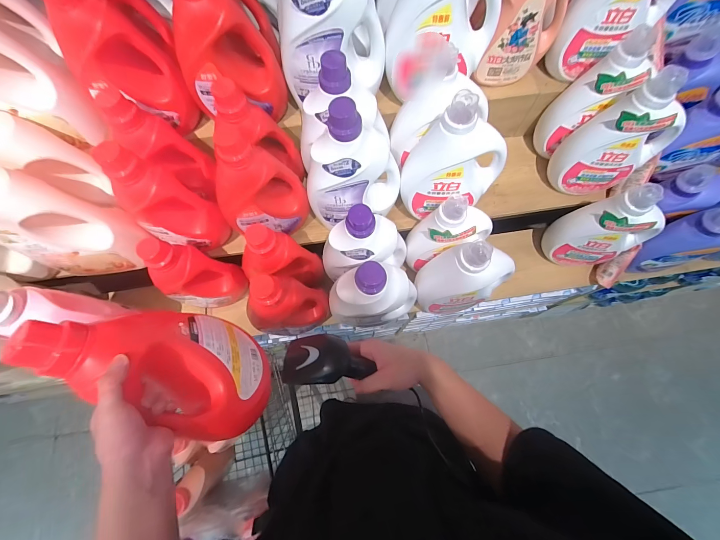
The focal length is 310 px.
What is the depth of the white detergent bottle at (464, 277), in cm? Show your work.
Edges: (417, 303), (511, 257)
True size ≈ 24.0 cm
Size in the image = sqrt((511 - 417)^2 + (303 - 257)^2) = 105 px
Distance from the camera = focal length * true size / size in the image = 310 * 24.0 / 105 = 70.9 cm
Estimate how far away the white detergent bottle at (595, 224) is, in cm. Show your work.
Edges: (542, 253), (660, 208)
True size ≈ 33.0 cm
Size in the image = sqrt((660 - 542)^2 + (253 - 208)^2) = 126 px
Distance from the camera = focal length * true size / size in the image = 310 * 33.0 / 126 = 81.2 cm
